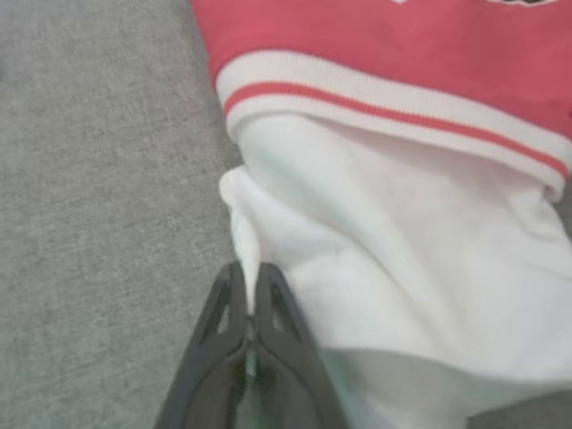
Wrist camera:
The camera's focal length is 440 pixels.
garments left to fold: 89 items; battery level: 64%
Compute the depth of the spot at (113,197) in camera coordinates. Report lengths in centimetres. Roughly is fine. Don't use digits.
Twelve centimetres.

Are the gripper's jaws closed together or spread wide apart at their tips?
closed together

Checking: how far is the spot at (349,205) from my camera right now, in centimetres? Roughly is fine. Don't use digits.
Ten centimetres.

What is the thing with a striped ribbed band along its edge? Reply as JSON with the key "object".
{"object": "garment"}

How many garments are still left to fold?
There are 89 garments left to fold.

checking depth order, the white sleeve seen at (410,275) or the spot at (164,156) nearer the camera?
The white sleeve seen at (410,275).

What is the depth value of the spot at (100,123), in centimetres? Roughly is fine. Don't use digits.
Thirteen centimetres.

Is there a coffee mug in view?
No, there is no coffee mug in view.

